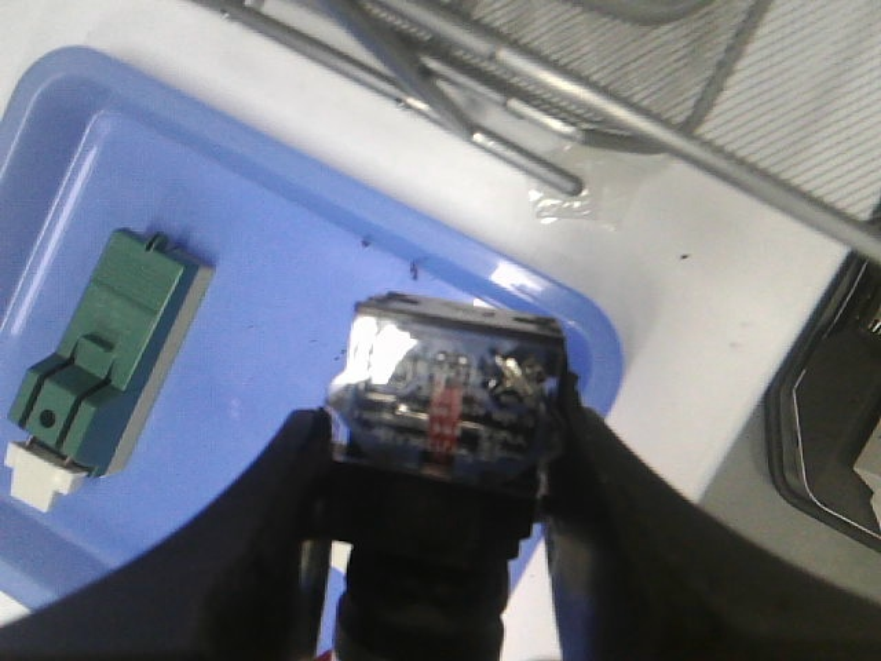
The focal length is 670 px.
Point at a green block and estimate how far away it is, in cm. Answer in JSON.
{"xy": [84, 400], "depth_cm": 31.5}
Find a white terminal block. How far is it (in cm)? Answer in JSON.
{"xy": [41, 475], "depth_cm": 32.4}
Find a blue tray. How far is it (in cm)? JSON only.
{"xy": [108, 150], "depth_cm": 36.1}
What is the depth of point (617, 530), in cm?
8.2
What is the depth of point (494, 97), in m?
0.257
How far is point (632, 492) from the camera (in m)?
0.088
